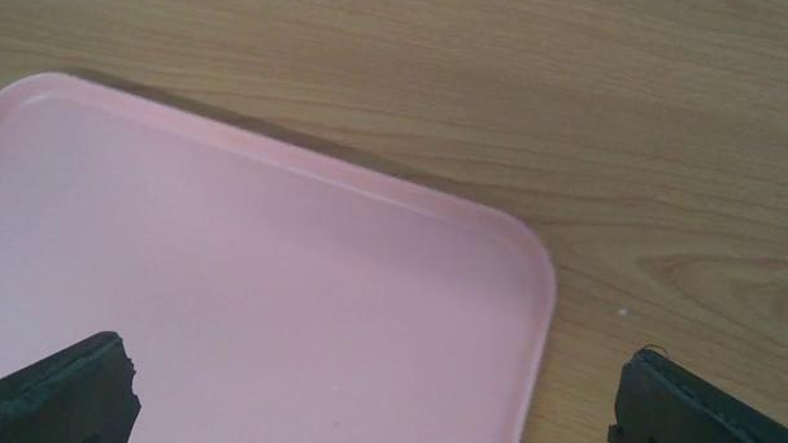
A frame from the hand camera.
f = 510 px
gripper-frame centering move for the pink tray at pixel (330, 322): left: 2.2cm; down: 7.8cm
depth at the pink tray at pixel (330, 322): 22.5cm
